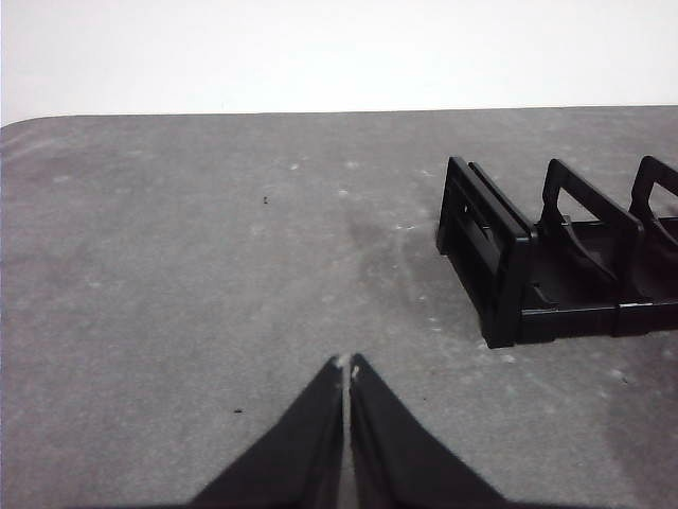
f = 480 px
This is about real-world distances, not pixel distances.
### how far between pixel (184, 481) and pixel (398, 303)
173 mm

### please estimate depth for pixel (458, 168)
346 mm

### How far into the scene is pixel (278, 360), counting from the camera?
287 mm

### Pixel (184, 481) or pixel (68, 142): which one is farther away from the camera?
pixel (68, 142)

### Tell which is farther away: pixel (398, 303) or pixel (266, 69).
pixel (266, 69)

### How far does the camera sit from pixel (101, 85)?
677 mm

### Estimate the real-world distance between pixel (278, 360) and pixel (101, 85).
578 mm

